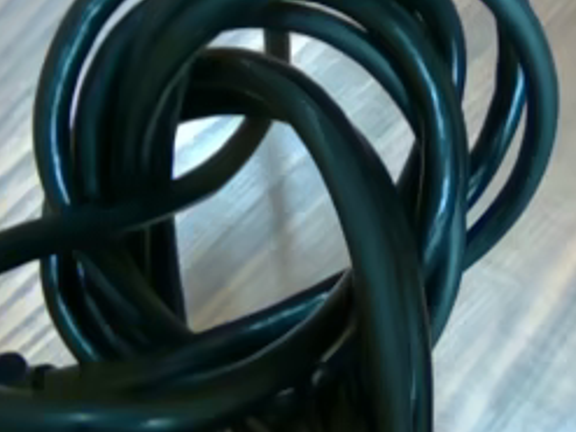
(1) the depth at pixel 164,52? Roughly is fine.
Solution: 10 centimeters.
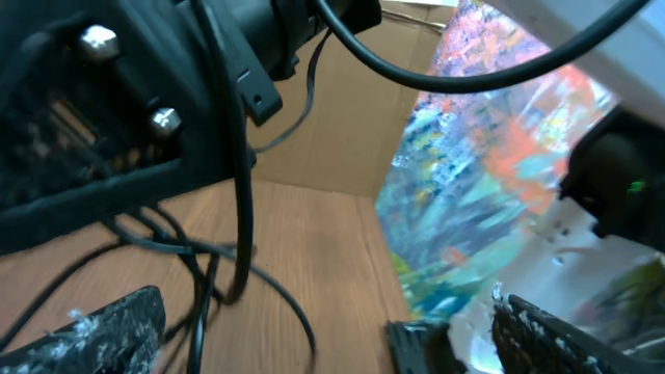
(2) the depth at the colourful sheet located at 488,156? Roughly is fine.
Solution: 90 centimeters.
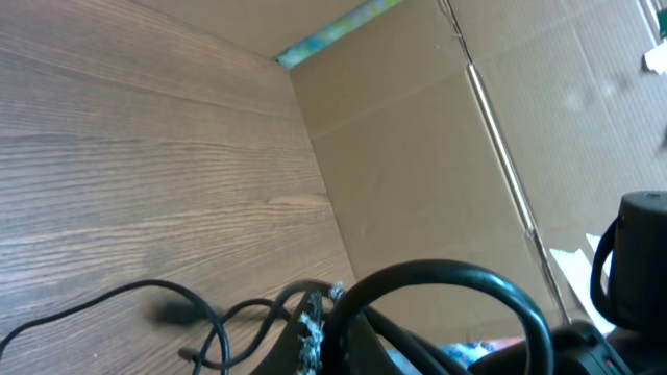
(3) the depth at the cardboard wall located at 418,156? Roughly is fine.
Solution: 81 centimeters.
